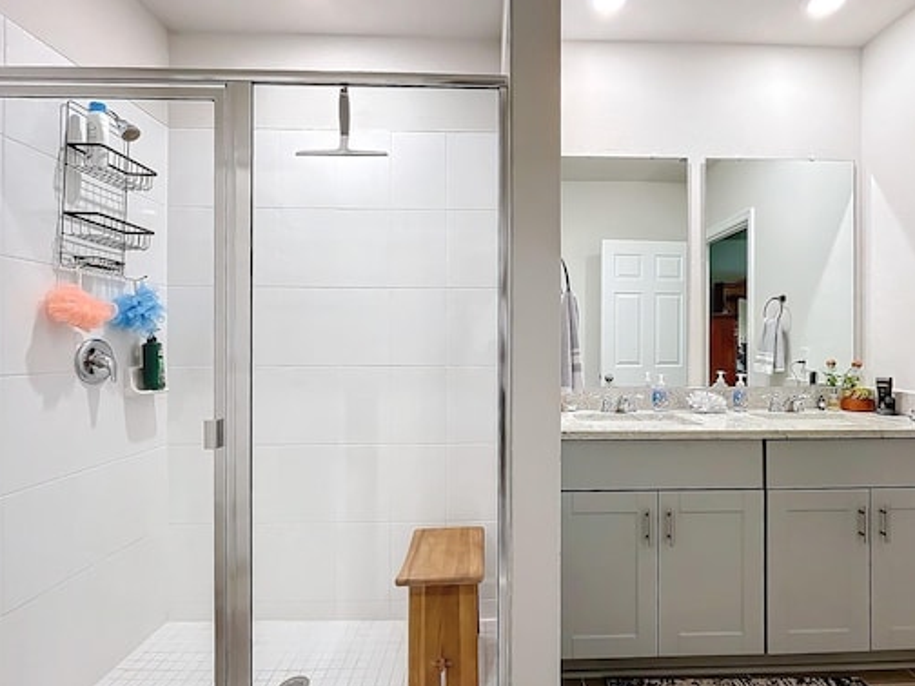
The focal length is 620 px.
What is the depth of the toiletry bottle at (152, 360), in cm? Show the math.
Endpoints: (151, 335), (153, 391)
True span: about 15.8 cm
Apparent span = sqrt((153 - 151)^2 + (391 - 335)^2) = 56 px
Distance = focal length * true span / apparent span = 620 * 15.8 / 56 = 174.9 cm
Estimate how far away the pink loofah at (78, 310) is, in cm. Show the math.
Endpoints: (45, 294), (106, 324)
True span: about 19.0 cm
Apparent span = sqrt((106 - 45)^2 + (324 - 294)^2) = 68 px
Distance = focal length * true span / apparent span = 620 * 19.0 / 68 = 173.2 cm
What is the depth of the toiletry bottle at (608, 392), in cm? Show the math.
Endpoints: (608, 373), (608, 412)
True span: about 17.1 cm
Apparent span = 412 - 373 = 39 px
Distance = focal length * true span / apparent span = 620 * 17.1 / 39 = 271.8 cm
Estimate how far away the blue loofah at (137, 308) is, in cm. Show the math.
Endpoints: (144, 279), (144, 337)
True span: about 16.0 cm
Apparent span = 337 - 279 = 58 px
Distance = focal length * true span / apparent span = 620 * 16.0 / 58 = 171.0 cm
